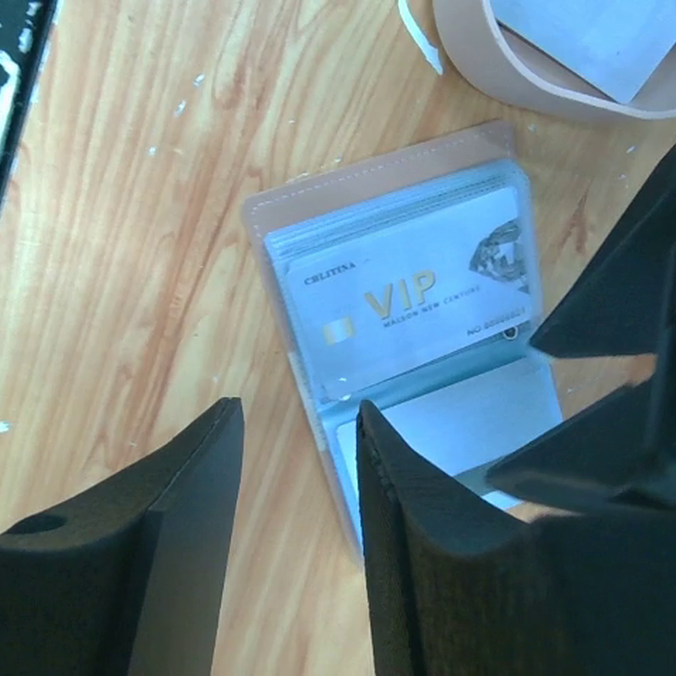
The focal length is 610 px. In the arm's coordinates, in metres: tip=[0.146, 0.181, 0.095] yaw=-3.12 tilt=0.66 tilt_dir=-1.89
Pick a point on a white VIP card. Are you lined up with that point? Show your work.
White VIP card: pixel (404, 295)
Where the gripper would land, going straight down: (247, 334)
Offset right in the image: about 0.053 m
Offset up in the image: about 0.016 m
Image right, in the arm's axes = (cos(yaw), sin(yaw)) = (cos(-3.12), sin(-3.12)) = (-1.000, -0.022)
Image up, in the arm's axes = (-sin(yaw), cos(yaw)) = (0.022, -1.000)
Move = offset right * image right + offset up * image up = 0.053 * (-1.000, -0.022) + 0.016 * (0.022, -1.000) = (-0.053, -0.017) m
Goal = tip + move = (0.146, 0.181) + (-0.053, -0.017) = (0.093, 0.164) m
Length of the move = sqrt((-0.053)^2 + (-0.017)^2) = 0.056 m
Lined up (within 0.02 m)? 0.056 >= 0.02, so no
